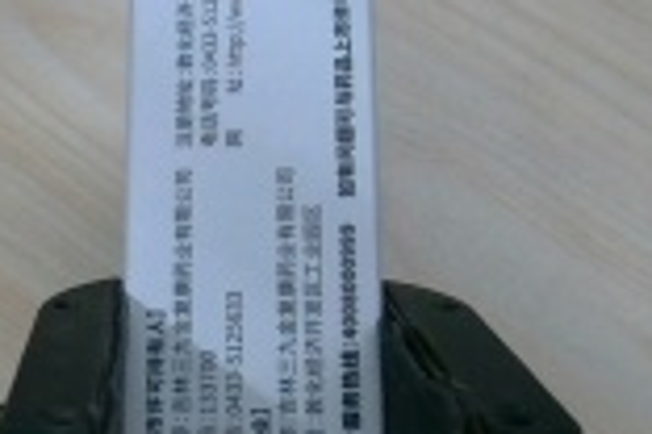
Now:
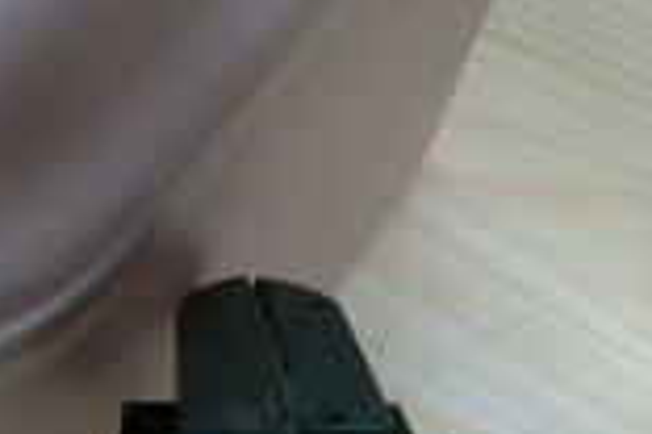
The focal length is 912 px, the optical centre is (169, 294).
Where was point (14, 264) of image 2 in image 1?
out of view
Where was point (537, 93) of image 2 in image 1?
out of view
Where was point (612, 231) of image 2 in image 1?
hidden
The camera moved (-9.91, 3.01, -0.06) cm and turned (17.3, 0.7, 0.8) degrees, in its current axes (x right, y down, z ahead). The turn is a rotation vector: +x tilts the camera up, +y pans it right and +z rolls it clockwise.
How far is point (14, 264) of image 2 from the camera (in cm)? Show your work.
In image 1: out of view, so can't triangulate
Depth ≈ 8.5 cm
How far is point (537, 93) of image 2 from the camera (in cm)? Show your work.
In image 1: out of view, so can't triangulate
Depth ≈ 23.5 cm
